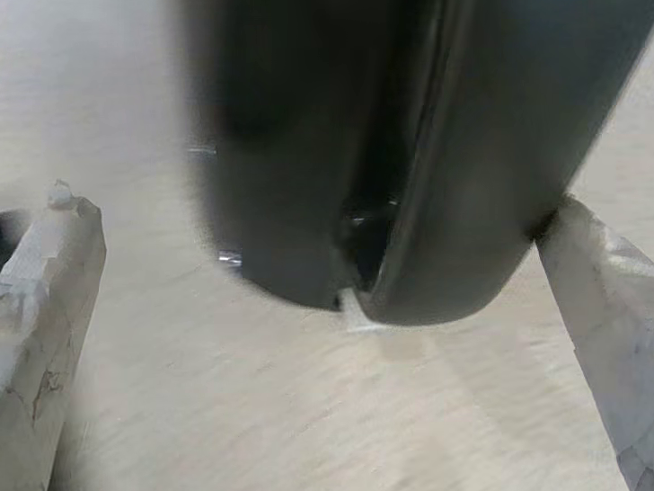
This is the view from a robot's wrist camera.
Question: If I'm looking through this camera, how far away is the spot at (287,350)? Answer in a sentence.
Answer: The depth of the spot at (287,350) is 241 mm.

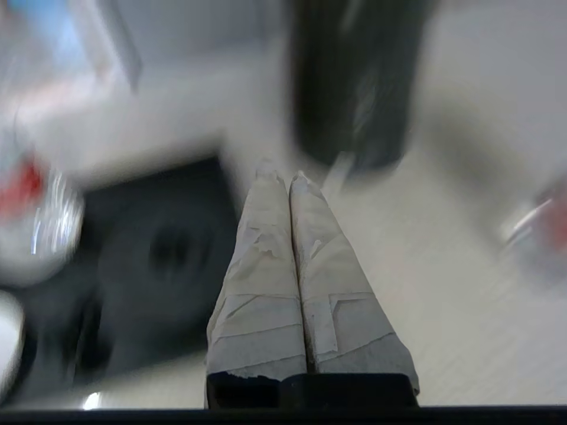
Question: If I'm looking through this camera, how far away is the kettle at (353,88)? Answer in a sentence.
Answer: The depth of the kettle at (353,88) is 299 mm.

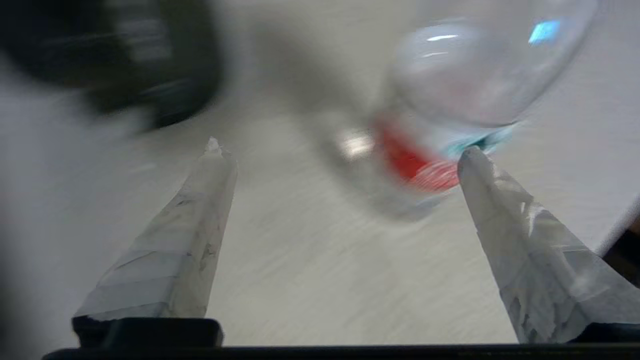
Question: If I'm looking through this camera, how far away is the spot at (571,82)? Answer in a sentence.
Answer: The depth of the spot at (571,82) is 296 mm.

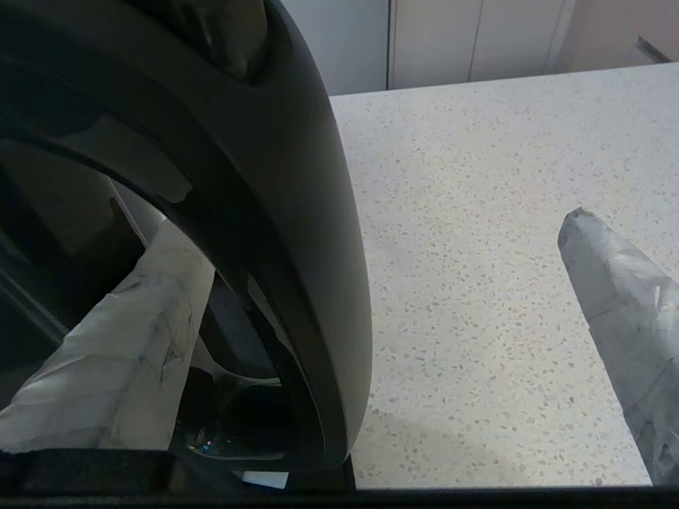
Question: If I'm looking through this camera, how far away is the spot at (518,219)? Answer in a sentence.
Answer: The depth of the spot at (518,219) is 326 mm.

